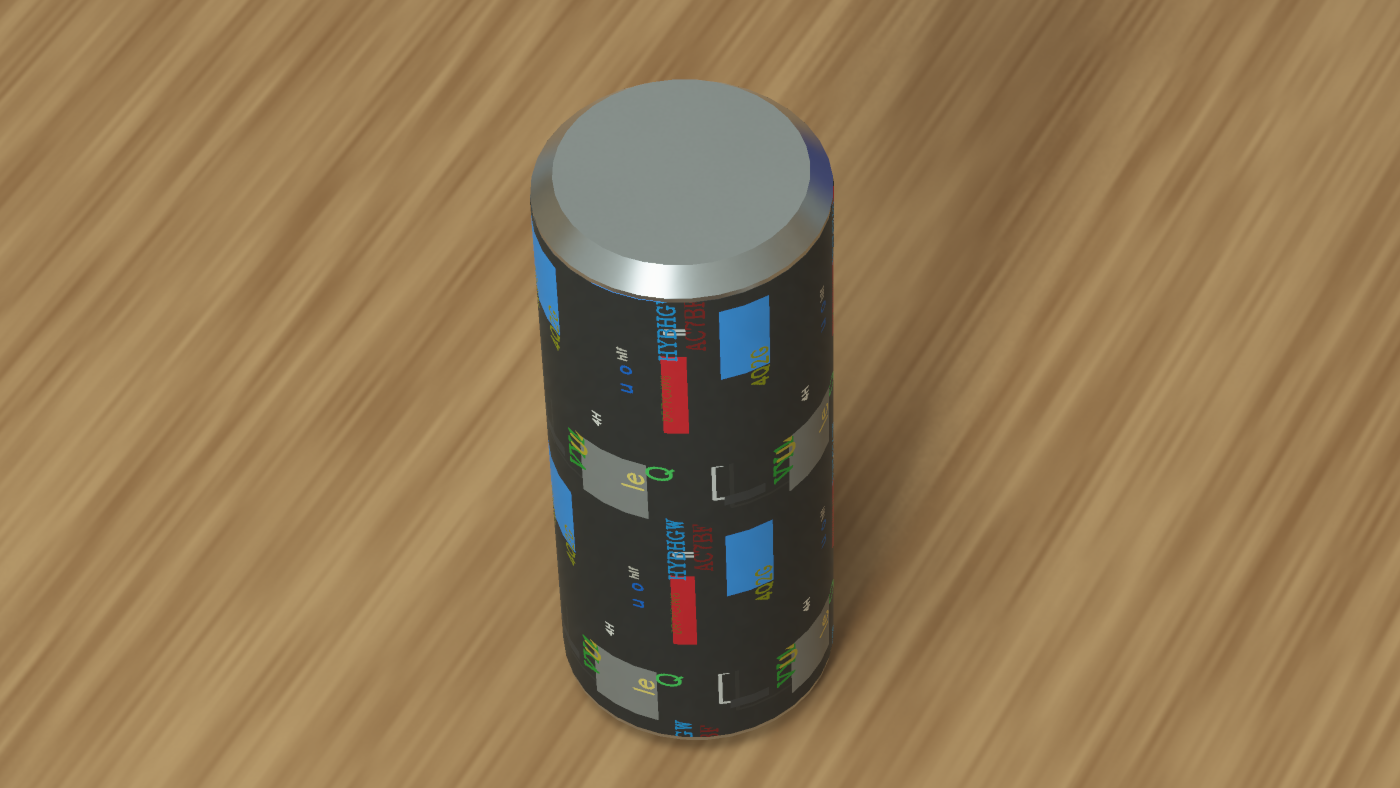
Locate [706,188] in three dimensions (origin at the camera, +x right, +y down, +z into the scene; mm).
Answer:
(1, -36, 749)

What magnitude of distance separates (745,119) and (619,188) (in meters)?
0.027

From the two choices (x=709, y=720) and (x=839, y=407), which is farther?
(x=839, y=407)

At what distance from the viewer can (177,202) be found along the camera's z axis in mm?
935

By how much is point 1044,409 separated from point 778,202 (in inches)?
6.29

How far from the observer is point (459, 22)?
38.19 inches

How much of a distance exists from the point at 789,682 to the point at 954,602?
46mm

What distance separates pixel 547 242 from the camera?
74.7 cm

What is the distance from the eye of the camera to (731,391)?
0.757 meters

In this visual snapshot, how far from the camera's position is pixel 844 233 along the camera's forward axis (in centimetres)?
92.5

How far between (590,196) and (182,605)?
161 millimetres

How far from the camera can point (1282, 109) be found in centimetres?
94.6

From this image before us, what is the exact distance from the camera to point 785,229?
0.743 m

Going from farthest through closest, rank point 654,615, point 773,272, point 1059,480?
point 1059,480, point 654,615, point 773,272

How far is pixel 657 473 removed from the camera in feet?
2.537

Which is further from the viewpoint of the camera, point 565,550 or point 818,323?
point 565,550

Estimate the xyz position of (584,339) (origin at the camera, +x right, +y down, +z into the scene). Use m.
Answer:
(-0.020, -0.010, 0.755)
